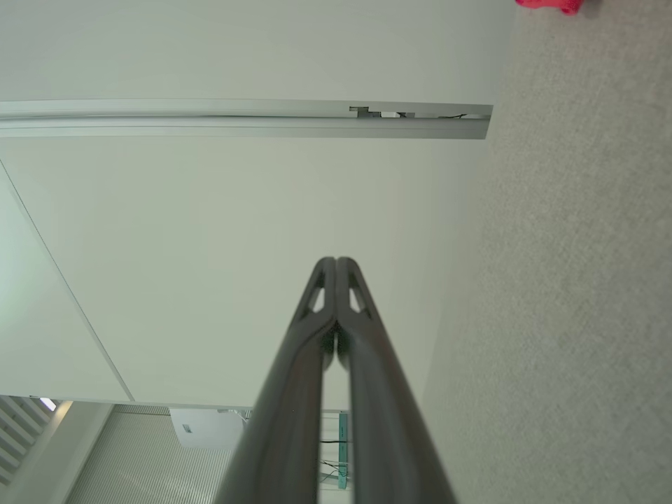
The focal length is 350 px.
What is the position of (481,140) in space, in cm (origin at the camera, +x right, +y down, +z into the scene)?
(28.6, -22.0, 65.9)

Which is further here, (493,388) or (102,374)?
(102,374)

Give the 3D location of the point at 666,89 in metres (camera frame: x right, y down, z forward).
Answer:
(0.141, -0.070, 0.136)

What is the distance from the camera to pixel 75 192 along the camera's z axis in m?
0.747

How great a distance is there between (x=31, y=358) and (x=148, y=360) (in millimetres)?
423

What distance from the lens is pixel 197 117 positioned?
2.139 feet

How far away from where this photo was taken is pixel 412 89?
608 millimetres

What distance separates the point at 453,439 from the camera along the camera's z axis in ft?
1.318

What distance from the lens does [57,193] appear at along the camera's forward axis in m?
0.750

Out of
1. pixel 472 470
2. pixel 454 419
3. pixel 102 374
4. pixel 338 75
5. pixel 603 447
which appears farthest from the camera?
pixel 102 374

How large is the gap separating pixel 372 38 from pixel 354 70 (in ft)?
0.188

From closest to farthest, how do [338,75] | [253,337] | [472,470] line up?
[472,470]
[338,75]
[253,337]

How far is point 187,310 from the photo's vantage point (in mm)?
959

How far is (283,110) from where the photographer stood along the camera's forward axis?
2.080ft

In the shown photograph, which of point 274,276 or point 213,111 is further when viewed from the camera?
point 274,276

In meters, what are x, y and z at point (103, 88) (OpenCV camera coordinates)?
(-0.427, -0.301, 0.616)

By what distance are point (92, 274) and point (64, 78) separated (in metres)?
0.489

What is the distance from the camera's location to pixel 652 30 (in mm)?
142

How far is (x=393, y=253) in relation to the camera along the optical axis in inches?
32.40

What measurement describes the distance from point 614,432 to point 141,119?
0.792m

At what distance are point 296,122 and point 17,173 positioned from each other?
62.9 centimetres

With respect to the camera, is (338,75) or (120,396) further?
(120,396)

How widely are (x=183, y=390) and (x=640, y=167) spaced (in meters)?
1.352
